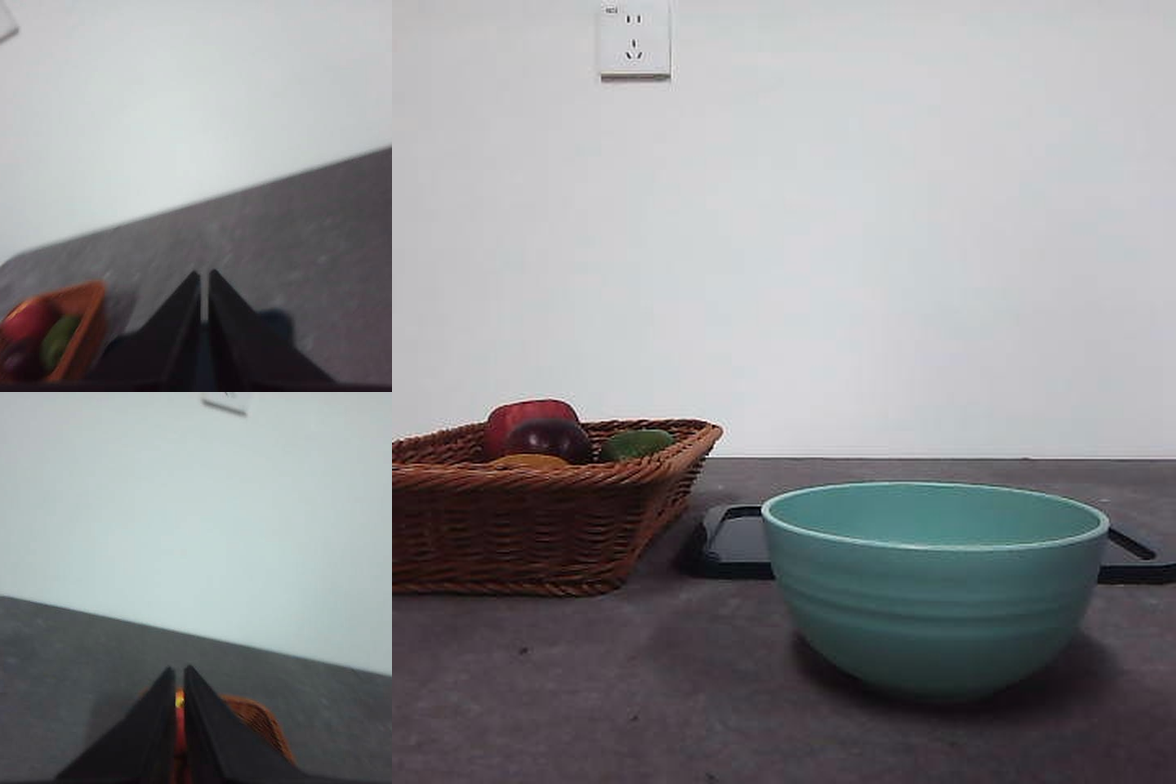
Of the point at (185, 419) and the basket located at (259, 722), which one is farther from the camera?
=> The point at (185, 419)
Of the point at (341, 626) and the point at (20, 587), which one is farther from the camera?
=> The point at (341, 626)
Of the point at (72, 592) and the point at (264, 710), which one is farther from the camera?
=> The point at (72, 592)
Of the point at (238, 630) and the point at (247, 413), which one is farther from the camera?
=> The point at (238, 630)
